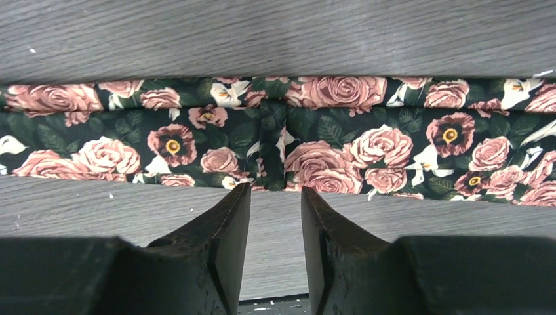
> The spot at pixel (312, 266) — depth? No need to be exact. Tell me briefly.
4 inches from the camera.
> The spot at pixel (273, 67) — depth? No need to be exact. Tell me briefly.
5 inches from the camera.
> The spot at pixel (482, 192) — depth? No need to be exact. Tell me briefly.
6 inches from the camera.
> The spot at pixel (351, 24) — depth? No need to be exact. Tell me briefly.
5 inches from the camera.
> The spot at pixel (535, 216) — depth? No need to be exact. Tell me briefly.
7 inches from the camera.
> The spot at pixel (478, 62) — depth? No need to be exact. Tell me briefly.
5 inches from the camera.
